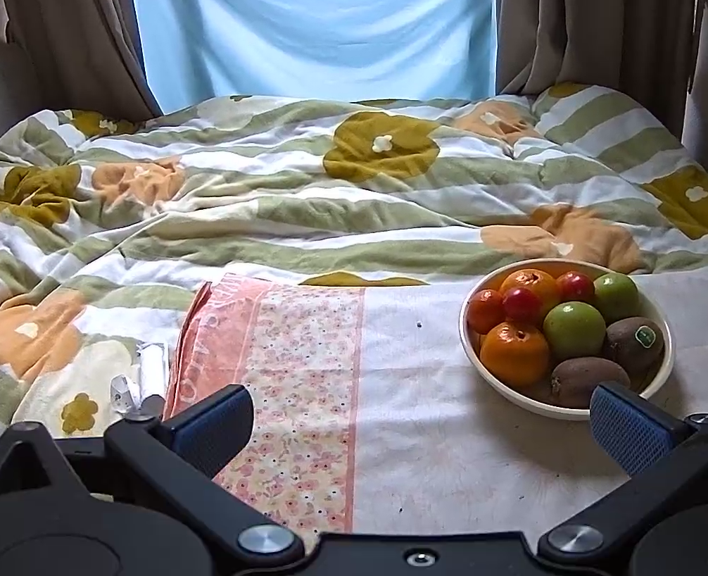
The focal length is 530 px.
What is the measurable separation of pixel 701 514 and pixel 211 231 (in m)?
1.002

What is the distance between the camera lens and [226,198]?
42.02 inches

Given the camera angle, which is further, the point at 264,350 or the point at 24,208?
the point at 24,208

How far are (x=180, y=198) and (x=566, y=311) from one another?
901 mm

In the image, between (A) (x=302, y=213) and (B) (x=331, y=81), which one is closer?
(A) (x=302, y=213)

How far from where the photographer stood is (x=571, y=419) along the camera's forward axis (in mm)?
375

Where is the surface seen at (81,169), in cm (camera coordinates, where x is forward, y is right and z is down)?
(110.6, -65.5, -27.0)

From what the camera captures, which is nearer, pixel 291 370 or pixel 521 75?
pixel 291 370

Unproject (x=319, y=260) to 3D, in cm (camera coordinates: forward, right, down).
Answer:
(91.6, -6.1, -4.7)

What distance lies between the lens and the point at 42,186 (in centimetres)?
106.5

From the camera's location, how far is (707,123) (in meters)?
1.218

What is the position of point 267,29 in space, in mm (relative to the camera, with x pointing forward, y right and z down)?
(1513, -293, -810)

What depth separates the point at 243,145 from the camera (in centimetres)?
124.2

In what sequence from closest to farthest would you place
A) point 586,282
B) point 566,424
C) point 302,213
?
1. point 566,424
2. point 586,282
3. point 302,213

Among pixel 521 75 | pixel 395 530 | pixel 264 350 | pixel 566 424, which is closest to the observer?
pixel 395 530

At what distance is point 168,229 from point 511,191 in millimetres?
679

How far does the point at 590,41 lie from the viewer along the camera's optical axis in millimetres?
1181

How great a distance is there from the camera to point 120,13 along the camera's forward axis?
1.359 meters

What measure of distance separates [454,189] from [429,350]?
576 mm

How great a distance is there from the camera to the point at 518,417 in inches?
16.22

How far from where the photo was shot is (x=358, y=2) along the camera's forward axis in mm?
1451

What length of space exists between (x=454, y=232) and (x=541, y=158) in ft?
1.003

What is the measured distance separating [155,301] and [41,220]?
1.285 ft
